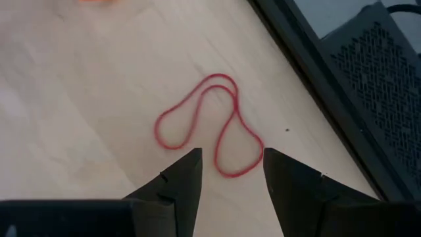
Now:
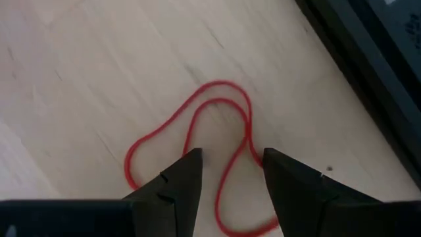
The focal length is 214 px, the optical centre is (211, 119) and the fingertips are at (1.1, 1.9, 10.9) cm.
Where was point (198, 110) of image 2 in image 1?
[202, 93]
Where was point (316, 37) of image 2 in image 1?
[271, 40]
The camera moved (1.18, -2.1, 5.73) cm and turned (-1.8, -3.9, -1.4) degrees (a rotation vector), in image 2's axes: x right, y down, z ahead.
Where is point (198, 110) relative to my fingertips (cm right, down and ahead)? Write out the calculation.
In image 1: (202, 93)
Lens distortion: small
Corrected for the turn = (202, 93) rotated by (1.8, 3.9, 1.4) degrees = (217, 86)
Shift in y = 86 − 110 = -24 px
Pixels from centre = 86 − 119 = -33 px
Depth = (focal length × move down − pixels from centre × move ahead) / shift = (214 × (-2.1) − (-33) × 5.73) / (-24) = (-449.4 − (-189.09)) / (-24) = -260.31 / (-24) = 10.8 cm
Right of the camera = (x − centre x) × depth / focal length = (198 − 211) × 10.8 / 214 = -0.7 cm
Down from the camera = (y − centre y) × depth / focal length = (110 − 119) × 10.8 / 214 = -0.5 cm
Offset = (right, down, depth) − fingertips = (-0.7, -0.5, 10.8) − (1.1, 1.9, 10.9) = (-1.8, -2.4, -0.1) cm
Between the fingers? no
